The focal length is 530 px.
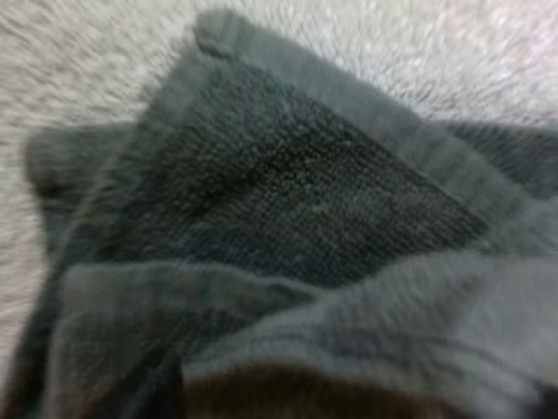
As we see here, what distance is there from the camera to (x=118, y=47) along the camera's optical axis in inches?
4.62

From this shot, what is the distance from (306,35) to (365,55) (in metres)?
0.014

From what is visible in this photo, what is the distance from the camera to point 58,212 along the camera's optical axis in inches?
4.43

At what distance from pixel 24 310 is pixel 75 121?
0.148ft

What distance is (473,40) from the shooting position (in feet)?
0.404

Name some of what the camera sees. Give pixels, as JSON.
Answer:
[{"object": "towel", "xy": [288, 201]}]

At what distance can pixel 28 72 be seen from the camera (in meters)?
0.117

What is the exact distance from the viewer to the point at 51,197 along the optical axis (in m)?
0.112

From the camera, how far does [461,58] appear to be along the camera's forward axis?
0.123 m

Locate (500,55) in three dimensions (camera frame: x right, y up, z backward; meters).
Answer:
(0.049, 0.038, -0.124)

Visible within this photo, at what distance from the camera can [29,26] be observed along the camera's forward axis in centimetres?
11.5

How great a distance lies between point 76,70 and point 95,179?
0.086 feet

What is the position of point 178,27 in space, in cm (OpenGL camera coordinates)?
(-2.5, 4.2, -11.7)

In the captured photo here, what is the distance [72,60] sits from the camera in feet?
0.384

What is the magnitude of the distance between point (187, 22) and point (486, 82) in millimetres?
70
